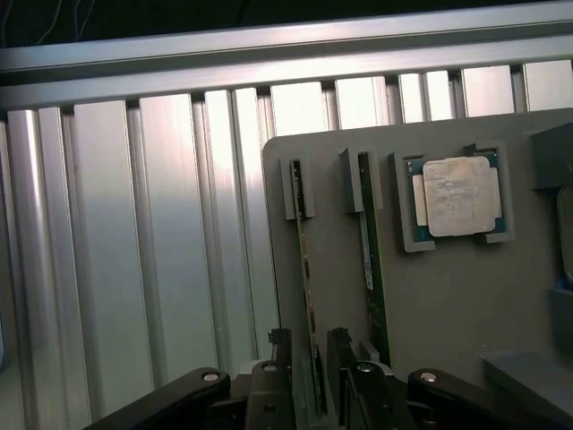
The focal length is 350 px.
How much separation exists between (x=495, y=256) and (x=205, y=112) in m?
0.196

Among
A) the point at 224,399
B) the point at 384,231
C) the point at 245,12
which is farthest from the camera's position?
the point at 245,12

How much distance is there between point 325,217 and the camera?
0.675ft

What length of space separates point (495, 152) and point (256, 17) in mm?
1042

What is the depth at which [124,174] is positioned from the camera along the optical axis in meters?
0.212

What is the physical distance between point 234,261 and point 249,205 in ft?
0.114

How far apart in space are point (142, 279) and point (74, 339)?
0.179ft

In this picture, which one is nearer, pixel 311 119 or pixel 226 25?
pixel 311 119

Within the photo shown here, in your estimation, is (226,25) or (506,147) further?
(226,25)

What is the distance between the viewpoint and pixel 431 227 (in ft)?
0.637

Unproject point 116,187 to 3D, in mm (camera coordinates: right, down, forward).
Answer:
(-102, -19, 212)

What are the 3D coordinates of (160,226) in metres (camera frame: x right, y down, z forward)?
(-0.075, 0.004, 0.212)

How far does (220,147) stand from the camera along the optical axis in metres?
0.214

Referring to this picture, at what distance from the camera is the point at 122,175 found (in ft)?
0.696

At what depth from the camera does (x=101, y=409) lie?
0.210m

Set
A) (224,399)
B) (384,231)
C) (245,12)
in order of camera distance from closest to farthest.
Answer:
1. (224,399)
2. (384,231)
3. (245,12)

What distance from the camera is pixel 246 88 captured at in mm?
215

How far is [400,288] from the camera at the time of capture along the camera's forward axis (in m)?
0.206

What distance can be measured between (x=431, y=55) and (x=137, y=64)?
181mm

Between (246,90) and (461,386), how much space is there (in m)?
0.187

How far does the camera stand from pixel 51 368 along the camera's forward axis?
210 mm

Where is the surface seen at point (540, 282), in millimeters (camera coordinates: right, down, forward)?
(153, 38, 209)

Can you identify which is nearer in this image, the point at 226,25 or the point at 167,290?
the point at 167,290
